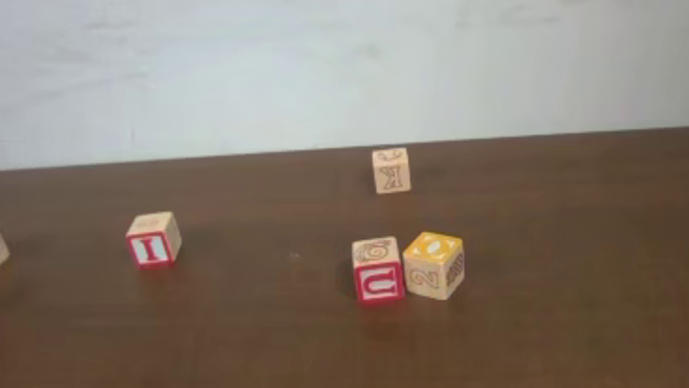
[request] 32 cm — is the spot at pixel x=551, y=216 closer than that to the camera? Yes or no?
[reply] No
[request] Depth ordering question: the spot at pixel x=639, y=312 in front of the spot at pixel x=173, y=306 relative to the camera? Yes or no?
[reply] Yes
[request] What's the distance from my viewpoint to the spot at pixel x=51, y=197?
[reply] Roughly 63.0 cm
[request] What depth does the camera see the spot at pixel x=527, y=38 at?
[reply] Roughly 56.1 cm
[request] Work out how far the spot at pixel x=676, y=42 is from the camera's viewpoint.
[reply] Roughly 54.1 cm
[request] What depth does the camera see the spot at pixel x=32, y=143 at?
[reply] Roughly 69.3 cm
